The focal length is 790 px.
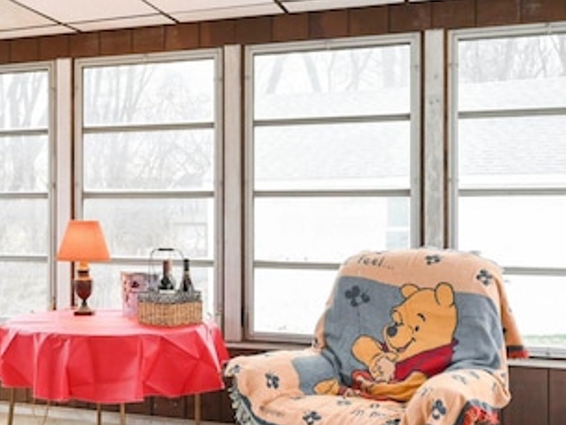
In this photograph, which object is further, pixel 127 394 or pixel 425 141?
pixel 425 141

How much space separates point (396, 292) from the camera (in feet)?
12.5

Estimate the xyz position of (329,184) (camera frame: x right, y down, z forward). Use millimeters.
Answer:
(262, -163, 4733)

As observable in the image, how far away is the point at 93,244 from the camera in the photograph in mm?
4227

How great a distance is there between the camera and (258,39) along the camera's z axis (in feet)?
15.7

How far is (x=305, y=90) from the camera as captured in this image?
477 cm

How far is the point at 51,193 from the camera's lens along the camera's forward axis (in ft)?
16.6

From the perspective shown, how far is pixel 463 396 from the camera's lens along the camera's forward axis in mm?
3029

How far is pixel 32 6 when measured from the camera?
4335 mm

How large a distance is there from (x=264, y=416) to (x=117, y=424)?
1.79 metres

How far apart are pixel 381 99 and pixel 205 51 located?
111 cm

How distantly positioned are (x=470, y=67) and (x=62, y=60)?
99.7 inches

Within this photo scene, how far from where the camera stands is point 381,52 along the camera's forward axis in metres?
4.68

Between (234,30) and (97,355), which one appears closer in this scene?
(97,355)

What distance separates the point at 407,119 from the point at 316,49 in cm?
68

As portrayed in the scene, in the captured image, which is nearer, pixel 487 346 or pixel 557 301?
pixel 487 346

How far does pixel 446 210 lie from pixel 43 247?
2559 mm

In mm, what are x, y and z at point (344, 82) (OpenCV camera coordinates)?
(346, -761, 4728)

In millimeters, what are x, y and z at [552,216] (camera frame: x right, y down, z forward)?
(1433, 22, 4523)

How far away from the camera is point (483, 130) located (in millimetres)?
4575

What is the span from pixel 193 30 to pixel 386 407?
8.71 feet
